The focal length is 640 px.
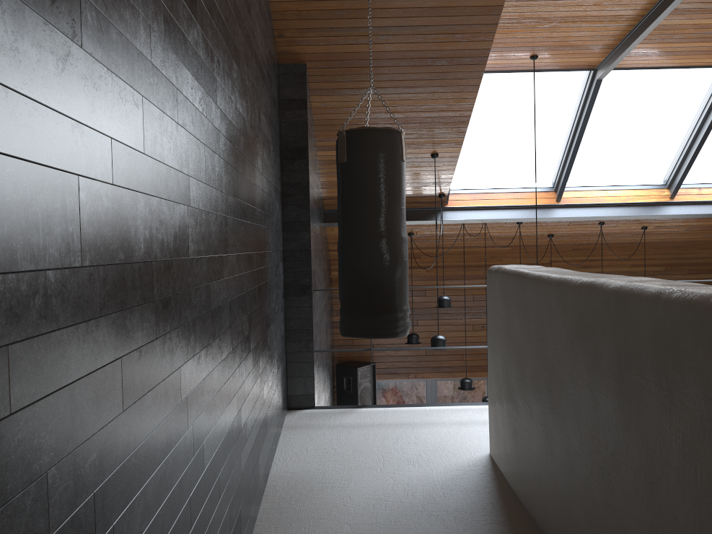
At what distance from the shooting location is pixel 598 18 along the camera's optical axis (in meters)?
5.08

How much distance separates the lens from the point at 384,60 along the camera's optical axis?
4.83 m

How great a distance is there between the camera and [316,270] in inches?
216

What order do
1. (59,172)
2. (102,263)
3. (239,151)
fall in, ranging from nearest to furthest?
(59,172) → (102,263) → (239,151)

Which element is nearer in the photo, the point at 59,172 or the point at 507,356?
the point at 59,172

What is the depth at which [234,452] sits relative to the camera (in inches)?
92.3

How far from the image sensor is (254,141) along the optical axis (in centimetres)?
319

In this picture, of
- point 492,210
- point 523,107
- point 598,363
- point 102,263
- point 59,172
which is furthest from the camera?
point 492,210

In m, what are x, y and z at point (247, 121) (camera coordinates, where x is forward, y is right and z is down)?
(2.94, -0.50, -0.67)

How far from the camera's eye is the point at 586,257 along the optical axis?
29.6 feet

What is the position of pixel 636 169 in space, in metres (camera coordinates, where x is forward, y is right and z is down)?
(7.29, 3.19, -1.11)

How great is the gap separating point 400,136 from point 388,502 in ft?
6.80

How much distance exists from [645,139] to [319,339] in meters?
4.18

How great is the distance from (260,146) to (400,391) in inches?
284

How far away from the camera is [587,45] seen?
5.58 m

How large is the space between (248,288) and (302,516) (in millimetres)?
1084

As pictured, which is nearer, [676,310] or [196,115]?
[676,310]

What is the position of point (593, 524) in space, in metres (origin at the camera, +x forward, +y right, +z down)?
(2.10, 0.78, 0.84)

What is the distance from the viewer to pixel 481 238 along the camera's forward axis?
8265 millimetres

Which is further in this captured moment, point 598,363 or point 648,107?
point 648,107

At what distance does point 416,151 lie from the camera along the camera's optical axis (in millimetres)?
6133

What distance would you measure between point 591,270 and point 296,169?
6024 mm

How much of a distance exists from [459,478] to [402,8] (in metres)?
3.02
